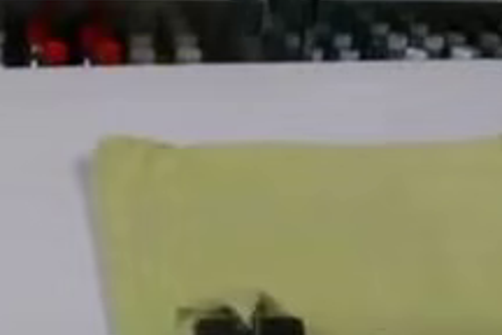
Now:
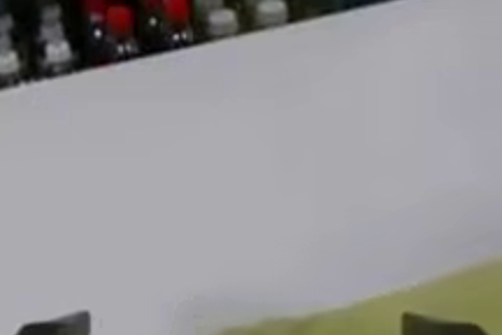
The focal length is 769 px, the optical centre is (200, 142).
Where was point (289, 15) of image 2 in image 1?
hidden
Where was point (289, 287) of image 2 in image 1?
[96, 244]
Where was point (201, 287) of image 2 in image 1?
[27, 233]
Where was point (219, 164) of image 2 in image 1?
[75, 153]
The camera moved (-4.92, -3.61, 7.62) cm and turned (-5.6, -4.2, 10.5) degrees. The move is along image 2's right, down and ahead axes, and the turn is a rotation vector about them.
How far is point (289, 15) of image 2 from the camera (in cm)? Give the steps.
Match in image 1: hidden, so can't triangulate
Estimated depth ≈ 107.7 cm
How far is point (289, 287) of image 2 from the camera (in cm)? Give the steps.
Match in image 1: (96, 244)
Lens distortion: small
Corrected for the turn = (96, 244) rotated by (5.6, 4.2, -10.5) degrees = (167, 180)
Parallax in x = 167 − 289 = -122 px
Pixels from centre = 167 − 200 = -33 px
Depth = (focal length × move right − pixels from centre × move ahead) / parallax = (769 × (-4.92) − (-33) × 7.62) / (-122) = (-3783.48 − (-251.46)) / (-122) = -3532.02 / (-122) = 29.0 cm
